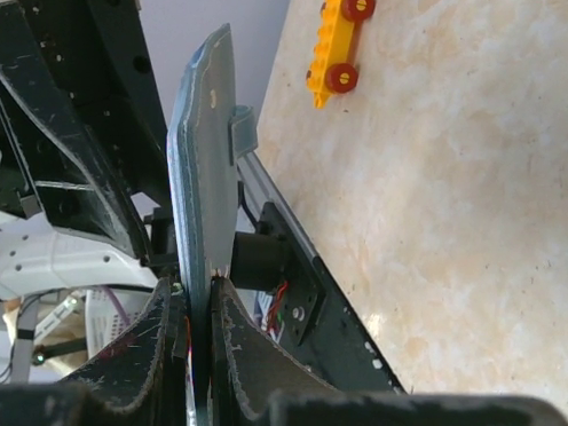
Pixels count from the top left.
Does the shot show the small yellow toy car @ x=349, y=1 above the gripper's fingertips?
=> yes
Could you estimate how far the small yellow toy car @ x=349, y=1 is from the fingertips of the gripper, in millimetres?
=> 381
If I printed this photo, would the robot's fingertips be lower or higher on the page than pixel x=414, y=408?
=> higher
